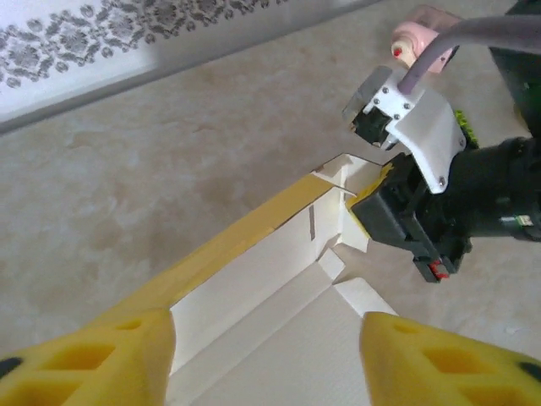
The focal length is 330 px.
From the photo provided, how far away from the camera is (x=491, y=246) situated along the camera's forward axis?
0.358m

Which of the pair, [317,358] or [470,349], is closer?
[470,349]

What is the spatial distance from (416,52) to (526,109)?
1.242ft

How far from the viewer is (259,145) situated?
42.0 cm

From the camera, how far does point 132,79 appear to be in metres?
0.477

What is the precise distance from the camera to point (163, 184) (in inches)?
15.45

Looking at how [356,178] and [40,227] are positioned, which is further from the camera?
[40,227]

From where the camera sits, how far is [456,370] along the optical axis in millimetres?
72

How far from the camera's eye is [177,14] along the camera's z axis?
0.445 meters

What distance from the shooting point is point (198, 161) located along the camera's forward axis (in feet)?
1.339

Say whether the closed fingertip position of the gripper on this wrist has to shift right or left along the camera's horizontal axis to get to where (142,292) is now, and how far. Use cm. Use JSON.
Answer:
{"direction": "left", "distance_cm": 7.4}

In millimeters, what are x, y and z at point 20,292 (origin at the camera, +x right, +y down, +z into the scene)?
(-246, 87, 332)

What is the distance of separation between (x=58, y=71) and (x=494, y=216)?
19.64 inches

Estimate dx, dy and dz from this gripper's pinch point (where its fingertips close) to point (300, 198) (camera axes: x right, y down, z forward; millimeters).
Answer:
(24, -39, 138)

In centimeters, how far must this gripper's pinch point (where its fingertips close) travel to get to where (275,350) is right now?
23.7

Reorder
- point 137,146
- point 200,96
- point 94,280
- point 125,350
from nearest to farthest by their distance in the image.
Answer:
point 125,350 → point 94,280 → point 137,146 → point 200,96

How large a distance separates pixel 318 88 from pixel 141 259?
32.5cm

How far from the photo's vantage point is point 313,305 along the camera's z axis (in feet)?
1.074

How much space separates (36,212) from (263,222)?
300 millimetres

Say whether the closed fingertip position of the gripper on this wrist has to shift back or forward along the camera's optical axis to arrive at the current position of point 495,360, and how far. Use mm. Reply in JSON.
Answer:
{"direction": "back", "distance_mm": 29}

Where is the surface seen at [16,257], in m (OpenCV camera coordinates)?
(-0.263, 0.055, 0.349)

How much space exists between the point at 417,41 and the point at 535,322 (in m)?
0.370

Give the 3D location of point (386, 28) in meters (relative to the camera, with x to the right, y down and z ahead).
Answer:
(0.198, -0.288, 0.535)

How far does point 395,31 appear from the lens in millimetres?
472

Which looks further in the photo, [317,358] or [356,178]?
[317,358]

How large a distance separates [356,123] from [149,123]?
0.316 m

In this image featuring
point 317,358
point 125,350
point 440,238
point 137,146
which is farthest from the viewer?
point 137,146
